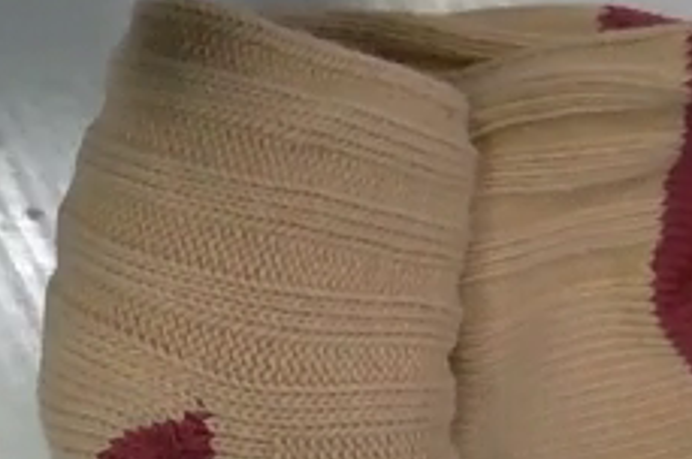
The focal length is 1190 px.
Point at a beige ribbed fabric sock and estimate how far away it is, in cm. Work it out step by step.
Position in the image: (264, 218)
Endpoints: (44, 350), (449, 366)
Apparent size = sqrt((449 - 44)^2 + (366 - 350)^2) = 405 px
True size: about 5.0 cm
Distance = focal length * true size / apparent size = 1190 * 5.0 / 405 = 14.7 cm
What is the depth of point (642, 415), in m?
0.167
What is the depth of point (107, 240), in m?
0.141
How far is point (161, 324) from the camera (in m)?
0.138
